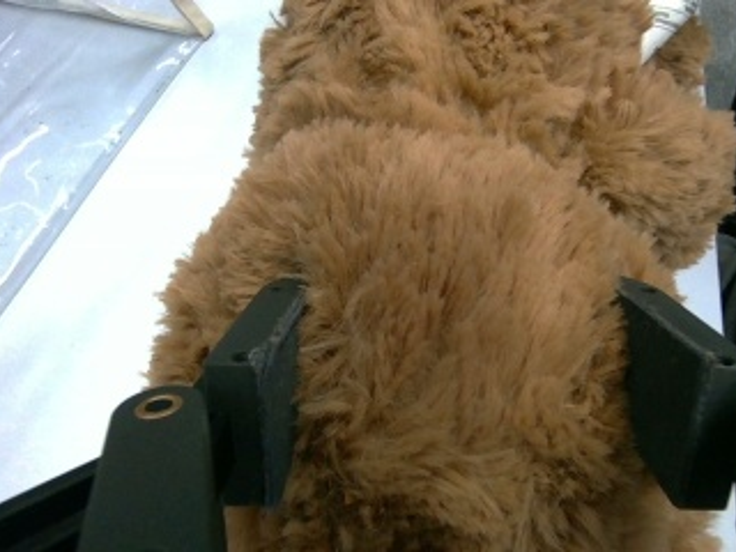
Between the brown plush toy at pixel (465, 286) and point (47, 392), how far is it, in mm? 185
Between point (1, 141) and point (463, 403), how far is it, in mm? 286
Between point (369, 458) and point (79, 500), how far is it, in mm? 40
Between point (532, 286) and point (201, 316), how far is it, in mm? 66
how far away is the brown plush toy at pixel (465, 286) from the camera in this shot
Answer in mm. 89
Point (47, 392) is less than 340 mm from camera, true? Yes
